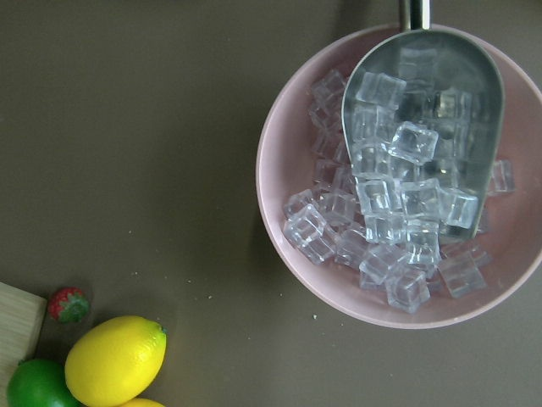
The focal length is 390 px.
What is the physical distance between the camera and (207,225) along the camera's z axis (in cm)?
36.9

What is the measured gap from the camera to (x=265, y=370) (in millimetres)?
362

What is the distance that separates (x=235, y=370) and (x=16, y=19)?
407mm

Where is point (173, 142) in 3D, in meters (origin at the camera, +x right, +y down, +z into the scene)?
(-0.094, -0.057, 0.373)

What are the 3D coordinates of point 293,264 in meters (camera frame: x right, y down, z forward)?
(0.014, 0.042, 0.263)

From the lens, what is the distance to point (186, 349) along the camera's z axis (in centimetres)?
37.0

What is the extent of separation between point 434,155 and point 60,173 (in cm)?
33.9

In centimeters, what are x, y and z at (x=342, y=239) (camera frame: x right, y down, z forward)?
(5.4, 2.9, 30.1)

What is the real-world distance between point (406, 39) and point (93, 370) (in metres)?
0.34

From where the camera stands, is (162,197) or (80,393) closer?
(80,393)

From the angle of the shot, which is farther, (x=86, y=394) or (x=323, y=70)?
(x=86, y=394)

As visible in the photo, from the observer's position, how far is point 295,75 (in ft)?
0.89

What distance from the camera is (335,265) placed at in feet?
1.05

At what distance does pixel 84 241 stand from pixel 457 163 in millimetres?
336

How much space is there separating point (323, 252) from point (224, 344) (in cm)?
14.3

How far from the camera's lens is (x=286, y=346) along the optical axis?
1.183 feet

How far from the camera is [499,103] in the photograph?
24.5 cm

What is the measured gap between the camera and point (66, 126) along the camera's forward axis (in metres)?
0.38

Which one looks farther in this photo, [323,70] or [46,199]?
[46,199]

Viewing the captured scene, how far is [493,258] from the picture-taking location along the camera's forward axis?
284 mm

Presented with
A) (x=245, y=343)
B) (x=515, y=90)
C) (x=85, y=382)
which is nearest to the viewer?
(x=515, y=90)

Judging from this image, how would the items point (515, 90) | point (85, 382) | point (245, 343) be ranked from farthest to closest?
point (245, 343) → point (85, 382) → point (515, 90)

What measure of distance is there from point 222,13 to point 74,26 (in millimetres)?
148
